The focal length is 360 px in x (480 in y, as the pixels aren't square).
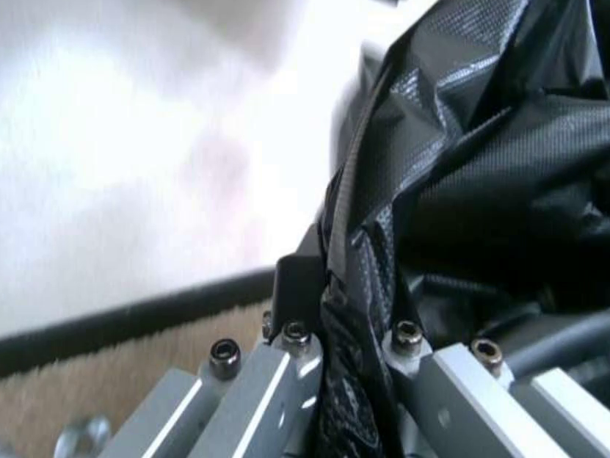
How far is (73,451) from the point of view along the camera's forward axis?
37.4 cm

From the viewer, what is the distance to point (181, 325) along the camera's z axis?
19.20 inches

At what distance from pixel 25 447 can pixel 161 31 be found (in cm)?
34.8

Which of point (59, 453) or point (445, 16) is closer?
point (445, 16)

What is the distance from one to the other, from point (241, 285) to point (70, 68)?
12.01 inches

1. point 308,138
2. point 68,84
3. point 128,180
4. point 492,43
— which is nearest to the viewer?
point 492,43

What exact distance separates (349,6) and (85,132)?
0.851 feet

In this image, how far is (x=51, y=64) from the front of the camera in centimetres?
26.0

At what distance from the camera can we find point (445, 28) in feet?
0.42

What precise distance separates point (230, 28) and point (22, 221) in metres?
0.22

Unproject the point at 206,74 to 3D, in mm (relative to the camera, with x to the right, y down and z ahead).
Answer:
(-89, -104, 326)

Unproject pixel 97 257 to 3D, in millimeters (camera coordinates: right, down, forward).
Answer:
(-215, 23, 369)

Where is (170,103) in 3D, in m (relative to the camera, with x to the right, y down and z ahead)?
(-0.120, -0.084, 0.321)

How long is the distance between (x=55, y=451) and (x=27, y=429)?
0.04m

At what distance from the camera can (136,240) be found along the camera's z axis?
1.257ft

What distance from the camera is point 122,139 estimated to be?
0.32 m

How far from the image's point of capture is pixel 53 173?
0.989 feet

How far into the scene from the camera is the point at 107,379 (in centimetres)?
42.4

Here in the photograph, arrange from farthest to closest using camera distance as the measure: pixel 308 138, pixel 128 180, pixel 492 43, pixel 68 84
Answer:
pixel 308 138 → pixel 128 180 → pixel 68 84 → pixel 492 43

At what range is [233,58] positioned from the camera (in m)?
0.33

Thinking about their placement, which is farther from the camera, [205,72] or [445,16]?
[205,72]

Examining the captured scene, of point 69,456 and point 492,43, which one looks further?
point 69,456

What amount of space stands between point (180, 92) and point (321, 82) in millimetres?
151
